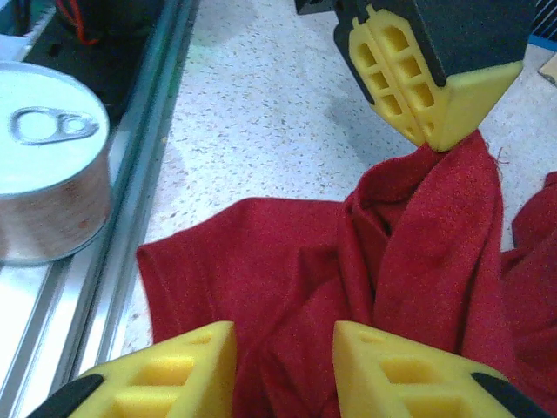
<question>I want the one farther from the camera, the tin can at (43, 165) or the point at (350, 222).</question>
<answer>The point at (350, 222)</answer>
<question>I want the one farther from the camera, the point at (262, 44) or the point at (153, 190).</question>
<answer>The point at (262, 44)</answer>
<question>I want the one farther from the camera, the point at (198, 185) or the point at (457, 236).</question>
<answer>The point at (198, 185)</answer>
<question>I want the one farther from the camera, the point at (419, 36) or the point at (468, 198).</question>
<answer>The point at (468, 198)</answer>
<question>how far is it the tin can at (43, 165) to the point at (350, 222)</question>
<answer>14.2 cm</answer>
<question>Compute the norm of the vector from the point at (457, 236) to the point at (198, 185).</question>
<answer>15.7 cm</answer>
